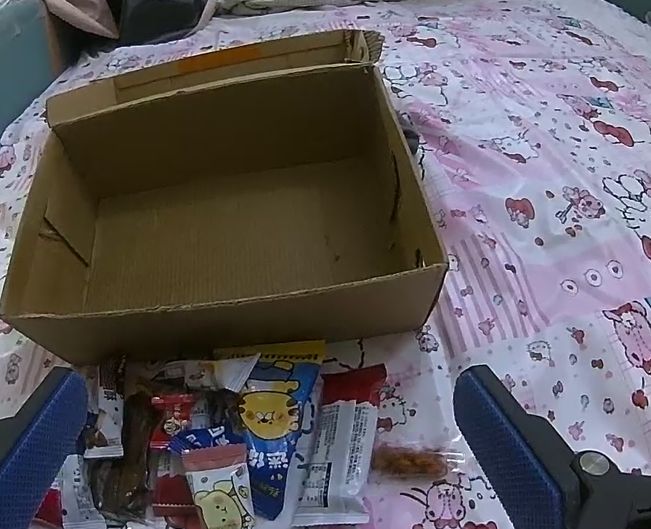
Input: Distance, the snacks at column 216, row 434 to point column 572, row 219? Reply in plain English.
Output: From the snacks at column 216, row 434 to point column 572, row 219 it is 13.2 inches.
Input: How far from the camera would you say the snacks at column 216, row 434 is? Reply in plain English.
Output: The image puts the snacks at column 216, row 434 at a depth of 9.5 inches.
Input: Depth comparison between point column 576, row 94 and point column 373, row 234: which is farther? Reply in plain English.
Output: Of point column 576, row 94 and point column 373, row 234, the one farther from the camera is point column 576, row 94.
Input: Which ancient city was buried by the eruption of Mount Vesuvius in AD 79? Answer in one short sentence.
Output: The Roman city of Pompeii was buried by the eruption.
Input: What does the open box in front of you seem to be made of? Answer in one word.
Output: Cardboard
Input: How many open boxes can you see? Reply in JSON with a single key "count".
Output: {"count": 1}
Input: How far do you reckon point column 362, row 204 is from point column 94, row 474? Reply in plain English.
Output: The estimated distance from point column 94, row 474 to point column 362, row 204 is 11.7 inches.
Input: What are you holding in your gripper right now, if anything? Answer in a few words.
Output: Nothing, the gripper is open
